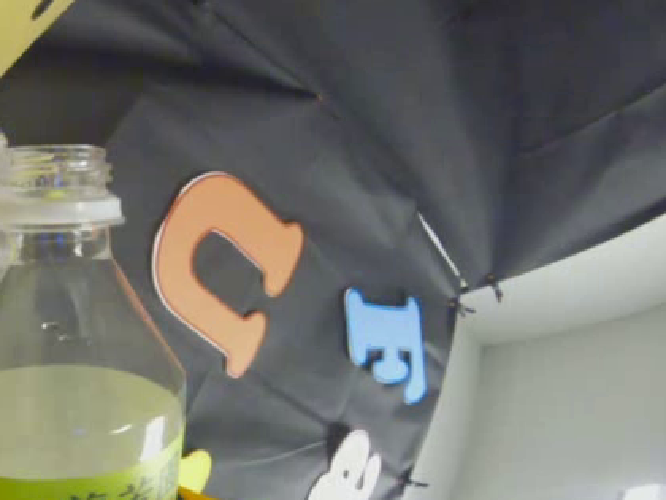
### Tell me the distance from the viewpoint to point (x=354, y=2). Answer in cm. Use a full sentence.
Measured from the camera, point (x=354, y=2) is 88.0 centimeters away.

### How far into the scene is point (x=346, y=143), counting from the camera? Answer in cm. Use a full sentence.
The distance between the lens and point (x=346, y=143) is 127.8 centimeters.

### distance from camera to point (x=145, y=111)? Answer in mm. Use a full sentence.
The estimated depth of point (x=145, y=111) from the camera is 812 millimeters.

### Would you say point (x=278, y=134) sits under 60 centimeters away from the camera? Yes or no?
no

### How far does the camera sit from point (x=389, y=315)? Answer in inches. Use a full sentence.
Point (x=389, y=315) sits 52.1 inches from the camera.

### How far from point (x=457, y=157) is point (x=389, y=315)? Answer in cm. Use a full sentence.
From point (x=389, y=315) to point (x=457, y=157) it is 47.1 centimeters.

